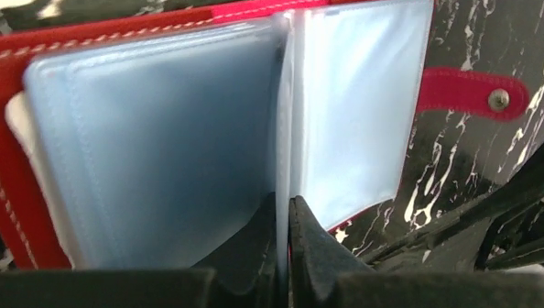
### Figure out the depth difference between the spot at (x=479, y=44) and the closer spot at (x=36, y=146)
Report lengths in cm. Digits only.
11.8

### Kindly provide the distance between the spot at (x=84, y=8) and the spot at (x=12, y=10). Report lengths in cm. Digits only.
1.3

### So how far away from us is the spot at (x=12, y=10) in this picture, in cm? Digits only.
8.0

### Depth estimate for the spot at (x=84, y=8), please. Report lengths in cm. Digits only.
8.7

